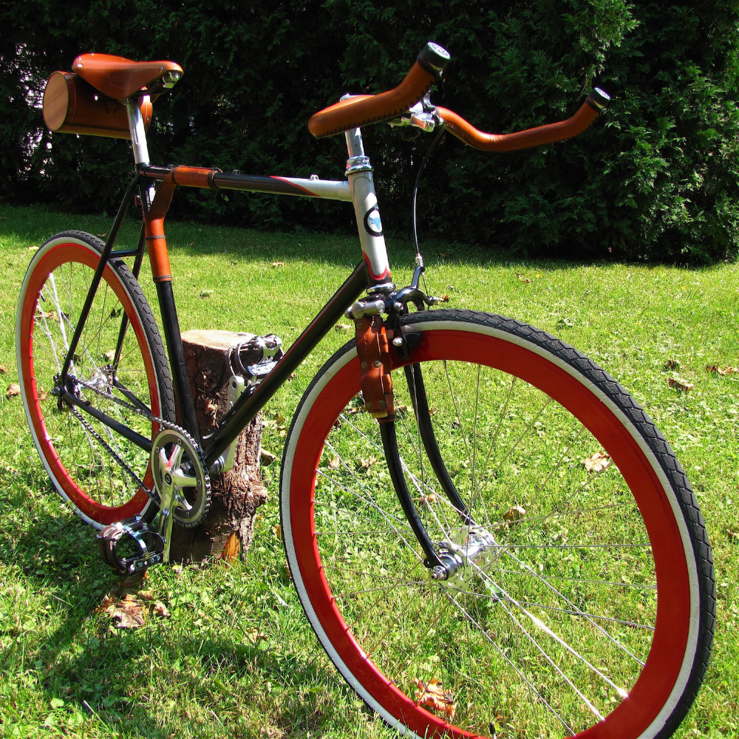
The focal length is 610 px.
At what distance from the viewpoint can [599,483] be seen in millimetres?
2670

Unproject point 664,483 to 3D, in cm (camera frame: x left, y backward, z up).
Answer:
(-53, -110, -21)

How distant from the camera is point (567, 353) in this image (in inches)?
46.5

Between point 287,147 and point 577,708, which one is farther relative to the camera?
point 287,147

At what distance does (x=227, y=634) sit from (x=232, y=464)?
0.54 m

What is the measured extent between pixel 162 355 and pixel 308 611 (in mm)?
952

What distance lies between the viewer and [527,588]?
82.5 inches

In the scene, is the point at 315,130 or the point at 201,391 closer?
the point at 315,130

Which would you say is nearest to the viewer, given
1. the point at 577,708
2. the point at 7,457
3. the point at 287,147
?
the point at 577,708

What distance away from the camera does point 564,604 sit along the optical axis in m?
2.04

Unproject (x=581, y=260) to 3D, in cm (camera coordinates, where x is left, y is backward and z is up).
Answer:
(-245, -700, 126)

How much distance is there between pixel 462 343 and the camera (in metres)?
1.29

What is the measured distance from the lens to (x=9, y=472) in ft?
8.98

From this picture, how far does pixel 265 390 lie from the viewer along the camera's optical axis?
5.38 ft

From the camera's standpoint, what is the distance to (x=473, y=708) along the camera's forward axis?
168cm

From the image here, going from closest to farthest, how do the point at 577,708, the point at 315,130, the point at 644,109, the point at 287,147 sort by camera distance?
the point at 315,130 < the point at 577,708 < the point at 644,109 < the point at 287,147

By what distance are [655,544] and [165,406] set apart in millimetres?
1482

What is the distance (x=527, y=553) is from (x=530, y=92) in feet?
18.4

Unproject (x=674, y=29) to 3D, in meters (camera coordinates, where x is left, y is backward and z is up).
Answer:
(-3.21, -6.39, 3.59)

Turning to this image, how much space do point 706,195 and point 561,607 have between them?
6377 millimetres

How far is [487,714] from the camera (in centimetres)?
165

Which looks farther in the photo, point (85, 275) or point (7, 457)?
point (7, 457)

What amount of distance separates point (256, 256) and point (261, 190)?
5.40 meters
